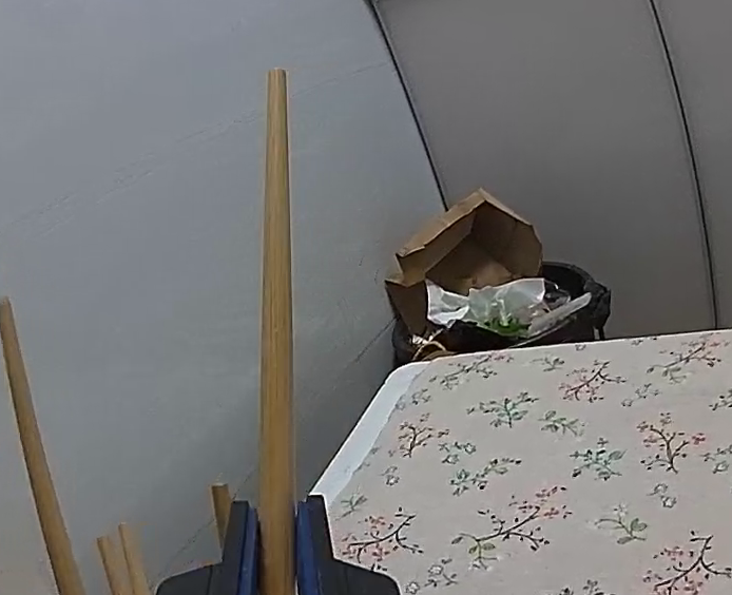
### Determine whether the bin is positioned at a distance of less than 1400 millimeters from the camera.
yes

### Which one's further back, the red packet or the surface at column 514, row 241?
not in frame

